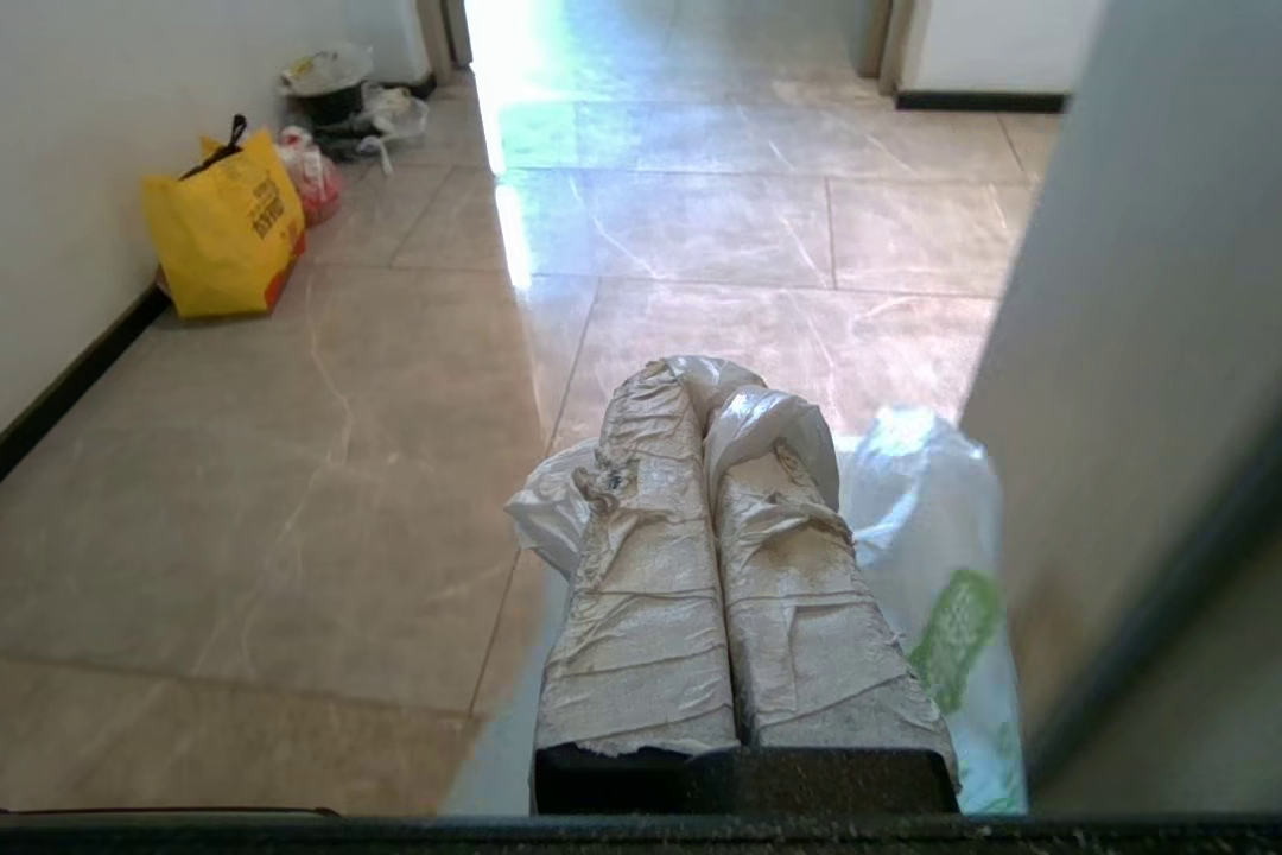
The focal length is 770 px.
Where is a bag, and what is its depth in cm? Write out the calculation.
Position in the image: (223, 211)
Edge pixels: (202, 139), (252, 312)
Span in the image = √((252 − 202)² + (312 − 139)²) = 180 px
Real span ≈ 30.6 cm
Depth = focal length × real span / span in the image = 770 × 30.6 / 180 = 130.9 cm
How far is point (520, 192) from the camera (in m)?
1.636
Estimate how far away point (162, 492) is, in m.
1.061
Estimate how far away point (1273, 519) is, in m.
0.206
